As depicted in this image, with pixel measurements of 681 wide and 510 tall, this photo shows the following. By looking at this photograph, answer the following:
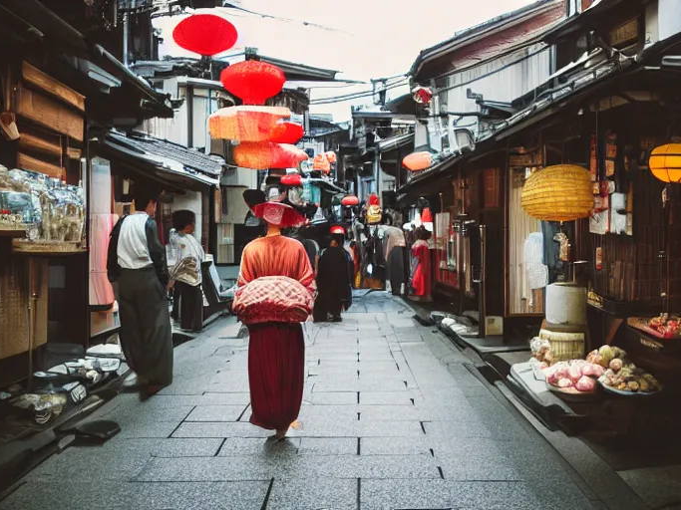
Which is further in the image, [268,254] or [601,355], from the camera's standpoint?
[601,355]

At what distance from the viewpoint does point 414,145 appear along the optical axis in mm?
32672

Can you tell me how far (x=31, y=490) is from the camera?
18.5 feet

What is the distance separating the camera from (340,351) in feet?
44.5

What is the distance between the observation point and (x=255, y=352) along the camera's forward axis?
7.13 meters

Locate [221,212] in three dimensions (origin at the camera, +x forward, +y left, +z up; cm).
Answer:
(2646, 504, 180)

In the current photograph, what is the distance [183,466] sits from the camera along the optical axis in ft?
20.4

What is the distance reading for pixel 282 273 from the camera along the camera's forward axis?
7.29 metres

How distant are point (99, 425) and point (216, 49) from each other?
596 cm

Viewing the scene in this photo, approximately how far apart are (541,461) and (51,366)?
6.71 metres

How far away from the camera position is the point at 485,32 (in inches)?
826

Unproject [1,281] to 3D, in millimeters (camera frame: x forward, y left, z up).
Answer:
(7168, 3904, -304)

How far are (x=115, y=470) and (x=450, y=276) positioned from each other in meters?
14.3

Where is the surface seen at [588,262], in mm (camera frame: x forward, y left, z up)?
(10000, -3973, -119)

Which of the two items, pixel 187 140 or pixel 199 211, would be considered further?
pixel 187 140

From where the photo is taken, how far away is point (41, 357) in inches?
336

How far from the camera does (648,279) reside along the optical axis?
8.42 metres

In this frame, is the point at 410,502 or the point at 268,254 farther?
the point at 268,254

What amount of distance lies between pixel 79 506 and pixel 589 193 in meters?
7.05

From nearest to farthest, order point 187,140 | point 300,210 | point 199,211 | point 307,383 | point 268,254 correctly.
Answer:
point 268,254, point 307,383, point 199,211, point 187,140, point 300,210

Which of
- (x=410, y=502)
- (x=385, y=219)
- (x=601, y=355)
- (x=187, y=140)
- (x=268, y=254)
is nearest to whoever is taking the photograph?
(x=410, y=502)

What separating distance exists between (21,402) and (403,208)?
1349 inches

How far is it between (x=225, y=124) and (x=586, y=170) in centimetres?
635
